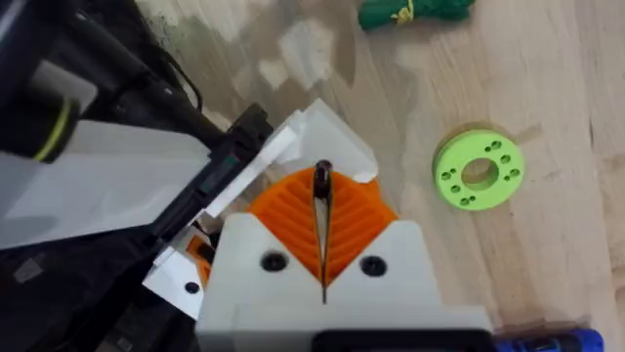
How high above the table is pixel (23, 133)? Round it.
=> Approx. 0.29 m
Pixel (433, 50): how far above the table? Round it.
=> Approx. 0.00 m
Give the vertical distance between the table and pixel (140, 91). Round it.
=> Approx. 0.18 m
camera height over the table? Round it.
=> Approx. 0.38 m
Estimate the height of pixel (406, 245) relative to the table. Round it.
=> Approx. 0.28 m
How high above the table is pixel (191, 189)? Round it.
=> Approx. 0.20 m
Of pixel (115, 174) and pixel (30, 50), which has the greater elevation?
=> Pixel (30, 50)
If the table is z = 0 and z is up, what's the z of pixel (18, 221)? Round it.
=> Approx. 0.27 m
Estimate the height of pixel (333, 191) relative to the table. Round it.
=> Approx. 0.25 m
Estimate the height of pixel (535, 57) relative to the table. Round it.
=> Approx. 0.00 m
